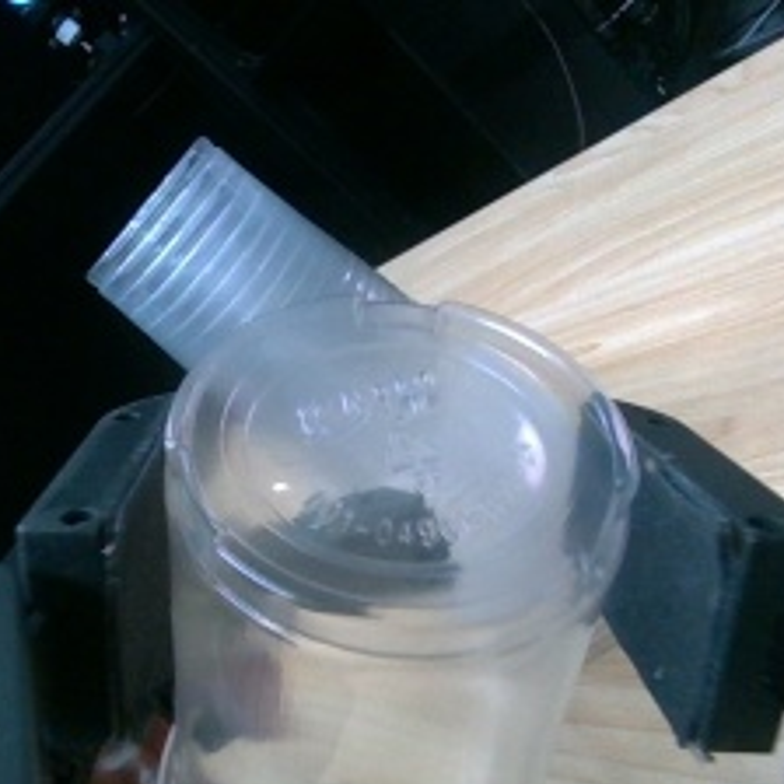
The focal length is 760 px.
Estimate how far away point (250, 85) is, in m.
1.385
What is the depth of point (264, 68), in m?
1.410
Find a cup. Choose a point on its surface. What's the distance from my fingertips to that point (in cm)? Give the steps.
Where the fingertips would meet: at (366, 463), depth ≈ 11.2 cm
Cup: at (404, 467), depth ≈ 8.8 cm
Forward = object depth - fingertip depth = 8.8 - 11.2 = -2.4 cm
Right of the fingertips ≈ 0.2 cm
Down from the fingertips ≈ -0.1 cm
Straight-line distance = √(forward² + right² + down²) = √((-2.4)² + 0.2² + (-0.1)²) = 2.4 cm
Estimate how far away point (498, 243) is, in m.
0.494
